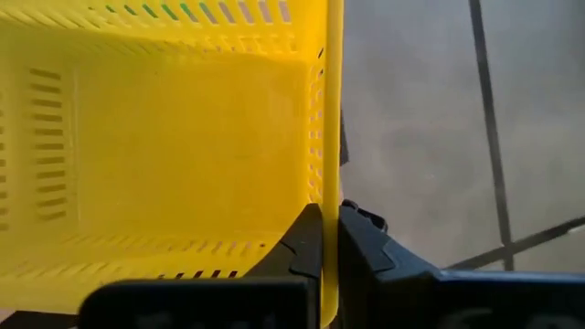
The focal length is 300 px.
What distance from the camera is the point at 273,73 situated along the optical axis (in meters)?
0.188

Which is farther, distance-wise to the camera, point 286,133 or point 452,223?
point 452,223

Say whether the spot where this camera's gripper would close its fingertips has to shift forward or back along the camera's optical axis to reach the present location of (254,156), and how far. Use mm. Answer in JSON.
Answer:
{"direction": "forward", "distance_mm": 83}

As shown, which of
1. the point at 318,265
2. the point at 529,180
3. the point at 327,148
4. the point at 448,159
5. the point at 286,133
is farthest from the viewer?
the point at 529,180

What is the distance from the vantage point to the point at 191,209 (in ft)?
0.640

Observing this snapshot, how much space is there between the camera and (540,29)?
5.050 feet

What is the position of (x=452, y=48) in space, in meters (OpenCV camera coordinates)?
(0.761, -0.571, 1.441)

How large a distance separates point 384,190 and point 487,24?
1.004 meters

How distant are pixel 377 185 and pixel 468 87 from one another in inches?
27.82

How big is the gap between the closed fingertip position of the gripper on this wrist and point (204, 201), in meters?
0.112

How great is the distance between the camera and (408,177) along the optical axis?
1.389 metres

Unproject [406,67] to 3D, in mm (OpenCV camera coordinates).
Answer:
(501, -453, 1361)

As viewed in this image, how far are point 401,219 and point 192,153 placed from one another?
1350 millimetres

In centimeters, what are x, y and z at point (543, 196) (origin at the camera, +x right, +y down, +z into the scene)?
(139.3, 17.9, 166.3)

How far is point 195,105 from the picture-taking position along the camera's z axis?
0.629 ft

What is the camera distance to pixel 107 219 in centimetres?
19.7

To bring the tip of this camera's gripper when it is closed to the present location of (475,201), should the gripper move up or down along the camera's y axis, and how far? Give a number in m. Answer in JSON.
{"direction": "down", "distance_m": 0.168}

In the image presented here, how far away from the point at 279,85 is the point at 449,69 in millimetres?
1516

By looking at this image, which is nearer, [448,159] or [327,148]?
[327,148]

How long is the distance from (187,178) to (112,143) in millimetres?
55

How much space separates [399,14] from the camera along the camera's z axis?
1338 mm

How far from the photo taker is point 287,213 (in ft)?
0.631

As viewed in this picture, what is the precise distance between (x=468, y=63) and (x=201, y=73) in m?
1.643

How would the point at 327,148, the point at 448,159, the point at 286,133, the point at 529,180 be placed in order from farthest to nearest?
the point at 529,180
the point at 448,159
the point at 286,133
the point at 327,148

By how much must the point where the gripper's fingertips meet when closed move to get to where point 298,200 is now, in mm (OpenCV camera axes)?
(-10, 4, 83)

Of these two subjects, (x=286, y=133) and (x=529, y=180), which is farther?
(x=529, y=180)

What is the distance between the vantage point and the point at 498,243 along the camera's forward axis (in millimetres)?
1584
